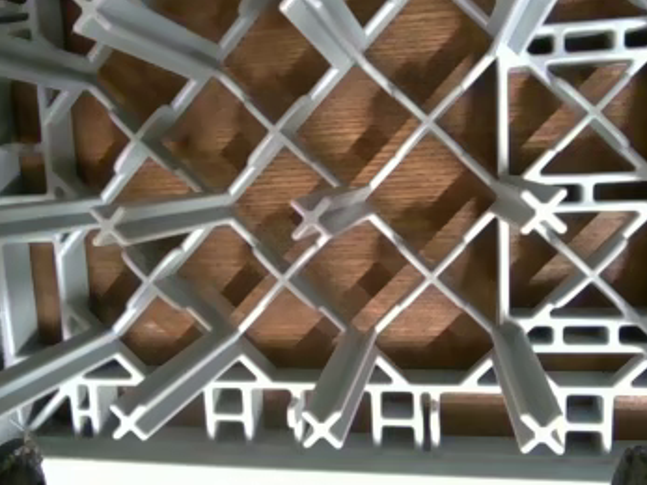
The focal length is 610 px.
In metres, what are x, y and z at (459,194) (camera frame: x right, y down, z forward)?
(0.052, -0.018, 0.229)

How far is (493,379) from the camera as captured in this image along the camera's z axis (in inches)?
8.63

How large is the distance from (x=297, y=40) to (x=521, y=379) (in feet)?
0.49

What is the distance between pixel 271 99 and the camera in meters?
0.24

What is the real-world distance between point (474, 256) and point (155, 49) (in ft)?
0.44

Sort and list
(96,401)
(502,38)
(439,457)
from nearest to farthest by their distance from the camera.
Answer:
(502,38)
(439,457)
(96,401)

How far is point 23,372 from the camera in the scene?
0.638ft

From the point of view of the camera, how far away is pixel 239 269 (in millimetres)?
251

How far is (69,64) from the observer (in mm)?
221

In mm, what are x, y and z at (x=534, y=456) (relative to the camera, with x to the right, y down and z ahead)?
(77, 78, 217)

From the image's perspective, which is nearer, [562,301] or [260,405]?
[562,301]

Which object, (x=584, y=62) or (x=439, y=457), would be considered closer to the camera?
(x=584, y=62)

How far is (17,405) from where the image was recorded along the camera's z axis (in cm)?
18.6

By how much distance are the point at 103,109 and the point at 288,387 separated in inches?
5.34

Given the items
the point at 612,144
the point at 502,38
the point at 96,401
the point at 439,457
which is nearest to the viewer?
the point at 502,38

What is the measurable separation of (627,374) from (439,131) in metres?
0.11

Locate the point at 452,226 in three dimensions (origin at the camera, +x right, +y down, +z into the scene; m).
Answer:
(0.049, -0.006, 0.231)

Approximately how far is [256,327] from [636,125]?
162mm

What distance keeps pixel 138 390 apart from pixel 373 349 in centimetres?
8.1

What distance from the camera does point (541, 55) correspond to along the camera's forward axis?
20.0 cm

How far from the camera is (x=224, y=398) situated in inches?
9.56

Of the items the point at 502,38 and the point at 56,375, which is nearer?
the point at 502,38

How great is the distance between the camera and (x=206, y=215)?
20.6 centimetres
